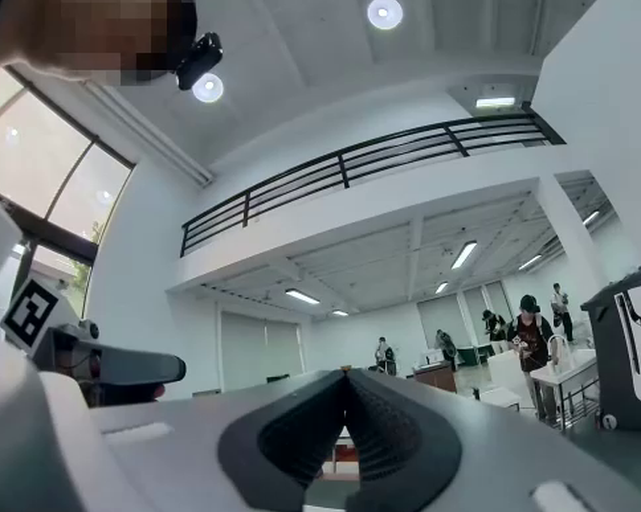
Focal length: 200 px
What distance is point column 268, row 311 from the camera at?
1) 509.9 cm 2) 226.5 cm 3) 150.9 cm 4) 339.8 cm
1) 509.9 cm

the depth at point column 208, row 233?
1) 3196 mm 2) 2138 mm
1) 3196 mm

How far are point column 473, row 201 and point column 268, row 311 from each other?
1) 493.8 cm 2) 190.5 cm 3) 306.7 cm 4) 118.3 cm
1) 493.8 cm

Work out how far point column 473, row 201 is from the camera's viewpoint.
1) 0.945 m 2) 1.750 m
2) 1.750 m

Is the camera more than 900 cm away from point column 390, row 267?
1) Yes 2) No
2) No

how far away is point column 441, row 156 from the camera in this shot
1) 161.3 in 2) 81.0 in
2) 81.0 in

